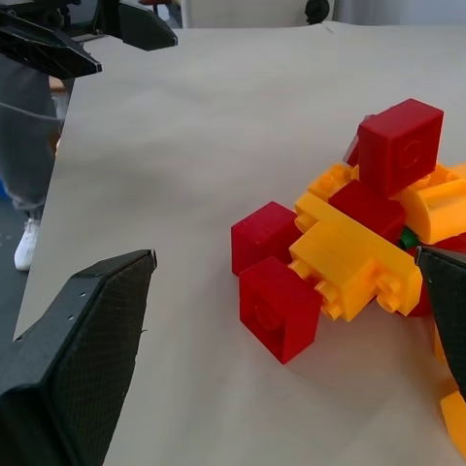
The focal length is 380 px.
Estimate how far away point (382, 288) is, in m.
0.158
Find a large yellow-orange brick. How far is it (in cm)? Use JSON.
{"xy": [354, 266], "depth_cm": 15.2}
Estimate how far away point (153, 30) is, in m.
0.264
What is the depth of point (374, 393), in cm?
16.2
